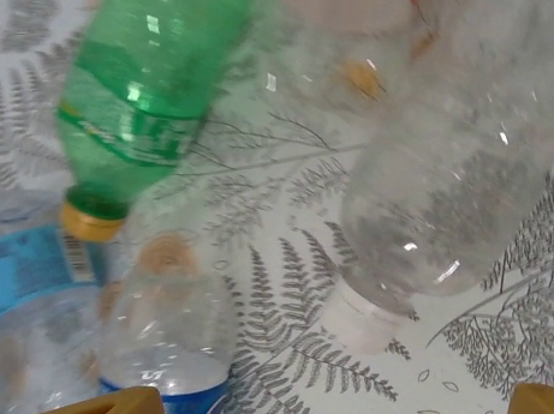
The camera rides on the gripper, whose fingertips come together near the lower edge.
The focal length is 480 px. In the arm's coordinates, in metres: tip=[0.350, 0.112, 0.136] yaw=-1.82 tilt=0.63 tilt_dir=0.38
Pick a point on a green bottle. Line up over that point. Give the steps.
Green bottle: at (148, 73)
Where the gripper would land: (447, 326)
Gap right in the picture ≈ -0.116 m
Gap up in the picture ≈ 0.110 m
Picture right, in the arm's axes = (cos(yaw), sin(yaw)) = (cos(-1.82), sin(-1.82)) = (-0.247, -0.969)
Picture up, in the arm's axes = (-sin(yaw), cos(yaw)) = (0.969, -0.247)
Move = gap right × picture right + gap up × picture up = -0.116 × (-0.247, -0.969) + 0.110 × (0.969, -0.247) = (0.135, 0.085) m
Goal = tip + move = (0.350, 0.112) + (0.135, 0.085) = (0.485, 0.197) m
Distance to move = √(0.135² + 0.085²) = 0.160 m
Lined up to begin with (within 0.02 m)? 0.160 ≥ 0.02, so no
